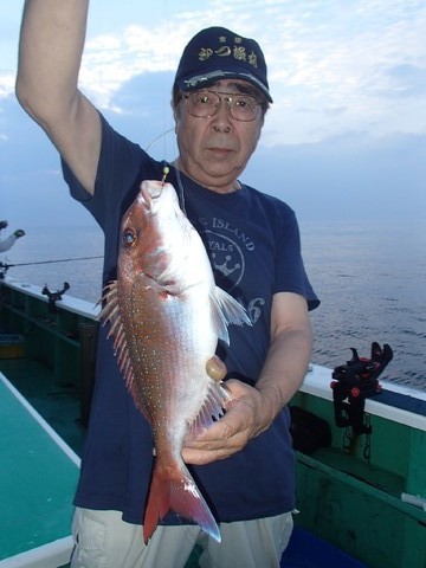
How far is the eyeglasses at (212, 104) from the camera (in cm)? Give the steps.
Edge pixels: (180, 101), (262, 108)
Actual span ≈ 15.0 cm
Span in the image = √((262 − 180)² + (108 − 101)²) = 82 px
Focal length ≈ 460 px
Depth = focal length × actual span / span in the image = 460 × 15.0 / 82 = 84.1 cm
